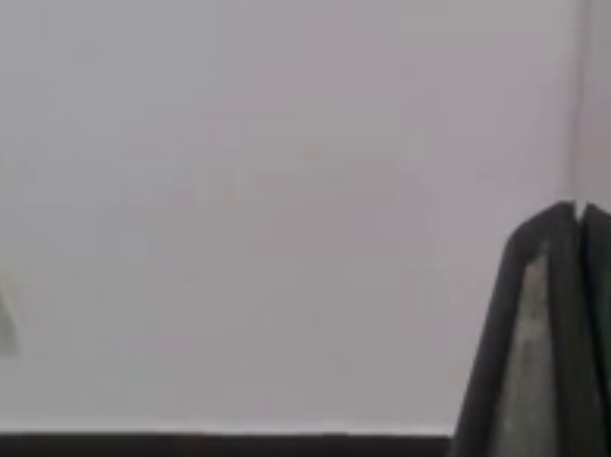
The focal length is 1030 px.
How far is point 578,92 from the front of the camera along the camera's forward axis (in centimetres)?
72.4

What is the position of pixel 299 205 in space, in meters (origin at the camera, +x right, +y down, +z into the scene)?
(-0.002, -0.018, 0.828)

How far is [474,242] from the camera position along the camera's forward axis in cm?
82.5

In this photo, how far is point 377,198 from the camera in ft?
2.662

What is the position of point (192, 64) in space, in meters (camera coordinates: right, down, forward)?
(-0.075, -0.114, 0.758)

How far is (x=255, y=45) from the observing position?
74.1 cm

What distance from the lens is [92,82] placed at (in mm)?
780

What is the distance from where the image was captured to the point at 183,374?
973 millimetres

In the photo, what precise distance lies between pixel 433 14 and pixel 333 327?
1.039ft

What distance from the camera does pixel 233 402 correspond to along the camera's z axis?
992mm

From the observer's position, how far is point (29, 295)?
3.054 ft

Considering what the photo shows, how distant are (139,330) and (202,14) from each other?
32.4 centimetres

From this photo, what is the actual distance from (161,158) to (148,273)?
12.4cm

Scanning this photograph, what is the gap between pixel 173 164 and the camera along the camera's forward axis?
816mm

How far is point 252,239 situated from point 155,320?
134 millimetres

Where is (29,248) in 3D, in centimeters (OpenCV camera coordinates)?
(-21.8, 1.8, 89.5)

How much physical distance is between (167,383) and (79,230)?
189 mm
